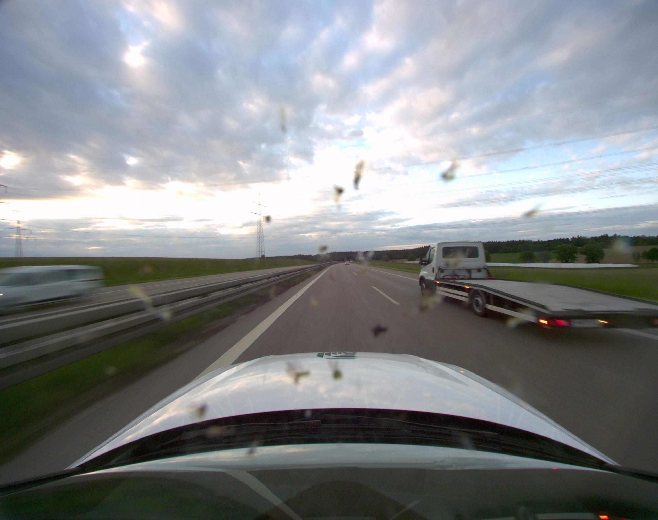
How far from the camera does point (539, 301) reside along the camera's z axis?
4.42 meters

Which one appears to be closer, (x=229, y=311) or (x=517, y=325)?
(x=517, y=325)

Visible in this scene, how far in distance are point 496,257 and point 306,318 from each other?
6521 millimetres

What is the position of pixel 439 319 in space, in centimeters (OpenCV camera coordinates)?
(263, 150, 614)

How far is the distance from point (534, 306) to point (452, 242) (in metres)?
3.79

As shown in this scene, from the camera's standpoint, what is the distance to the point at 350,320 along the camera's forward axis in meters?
6.23

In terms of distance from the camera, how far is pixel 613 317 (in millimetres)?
3425

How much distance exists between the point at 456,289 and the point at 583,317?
15.2 ft

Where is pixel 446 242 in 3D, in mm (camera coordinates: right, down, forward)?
(3940, -565, 8583)

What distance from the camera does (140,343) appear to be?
13.3 feet

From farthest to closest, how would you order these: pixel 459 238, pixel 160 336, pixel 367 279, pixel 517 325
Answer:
pixel 367 279 → pixel 459 238 → pixel 517 325 → pixel 160 336

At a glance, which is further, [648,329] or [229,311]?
[229,311]

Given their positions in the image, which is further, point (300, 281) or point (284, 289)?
point (300, 281)

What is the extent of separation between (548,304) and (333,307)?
17.3ft

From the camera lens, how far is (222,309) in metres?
7.29

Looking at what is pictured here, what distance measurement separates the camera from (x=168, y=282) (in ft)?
76.7

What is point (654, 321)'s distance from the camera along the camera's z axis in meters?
3.28

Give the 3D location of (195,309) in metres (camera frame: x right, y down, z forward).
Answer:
(-3.03, 1.09, 5.38)

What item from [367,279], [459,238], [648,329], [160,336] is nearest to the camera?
[648,329]

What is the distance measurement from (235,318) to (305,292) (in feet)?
17.8

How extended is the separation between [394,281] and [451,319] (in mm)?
10938

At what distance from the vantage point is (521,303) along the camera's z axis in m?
4.96

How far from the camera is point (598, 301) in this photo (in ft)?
14.1
